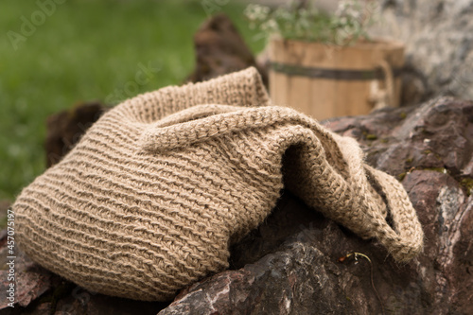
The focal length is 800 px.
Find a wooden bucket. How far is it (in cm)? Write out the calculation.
Location: (335, 77)
Endpoints: (270, 77), (398, 77)
Size in pixels = 398 - 270 = 128 px
Real size: about 22.2 cm
Depth = focal length * real size / size in pixels = 800 * 22.2 / 128 = 138.8 cm
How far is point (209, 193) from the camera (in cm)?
85.8
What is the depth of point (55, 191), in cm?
91.9
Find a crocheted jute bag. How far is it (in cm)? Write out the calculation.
Location: (195, 187)
Endpoints: (16, 213), (394, 179)
Size in pixels = sqrt((394 - 16)^2 + (213 - 179)^2) = 380 px
Real size: about 41.5 cm
Depth = focal length * real size / size in pixels = 800 * 41.5 / 380 = 87.4 cm
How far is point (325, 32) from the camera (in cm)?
139.4
